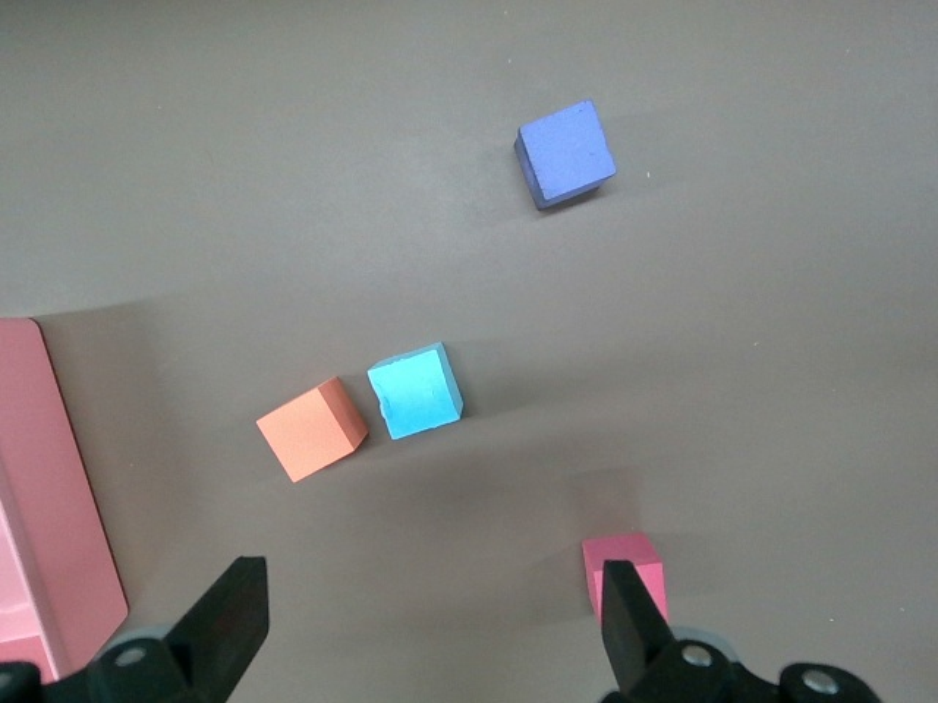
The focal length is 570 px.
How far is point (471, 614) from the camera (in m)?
0.548
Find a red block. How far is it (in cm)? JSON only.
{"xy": [619, 548], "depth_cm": 50.8}
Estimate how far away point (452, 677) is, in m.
0.558
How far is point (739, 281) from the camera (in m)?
0.499
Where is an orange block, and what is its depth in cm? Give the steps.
Pixel: (312, 426)
Edges: (275, 453), (356, 407)
Size in the image = √((356 - 275)² + (453 - 407)²) = 93 px
Physical size ≈ 8.0 cm
Distance from the camera = focal length · physical size / size in the image = 570 · 8.0 / 93 = 49.0 cm
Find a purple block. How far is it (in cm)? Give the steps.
Pixel: (566, 153)
Edges: (549, 115), (580, 195)
Size in the image = √((580 - 549)² + (195 - 115)²) = 86 px
Physical size ≈ 6.4 cm
Distance from the camera = focal length · physical size / size in the image = 570 · 6.4 / 86 = 42.4 cm
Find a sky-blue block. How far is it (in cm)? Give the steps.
Pixel: (415, 393)
Edges: (404, 355), (429, 430)
Size in the image = √((429 - 404)² + (430 - 355)²) = 79 px
Physical size ≈ 6.4 cm
Distance from the camera = focal length · physical size / size in the image = 570 · 6.4 / 79 = 46.2 cm
